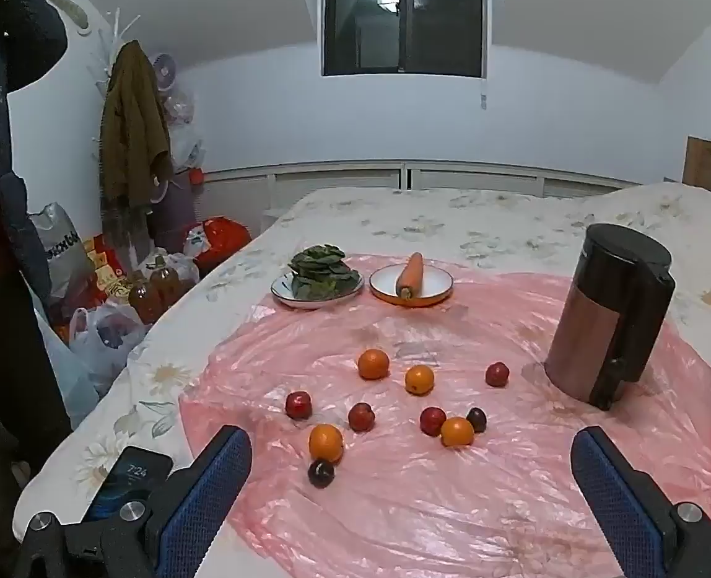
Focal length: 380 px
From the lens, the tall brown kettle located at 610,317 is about 405 mm away.
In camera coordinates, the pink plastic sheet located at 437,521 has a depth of 300 mm.
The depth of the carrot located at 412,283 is 727 mm.
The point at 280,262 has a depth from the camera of 958 mm.
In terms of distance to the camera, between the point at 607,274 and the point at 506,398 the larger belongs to the point at 506,398.
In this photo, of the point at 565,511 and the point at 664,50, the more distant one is the point at 664,50.
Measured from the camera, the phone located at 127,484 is 352 mm away.
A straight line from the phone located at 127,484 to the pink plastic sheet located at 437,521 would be 359 mm long.
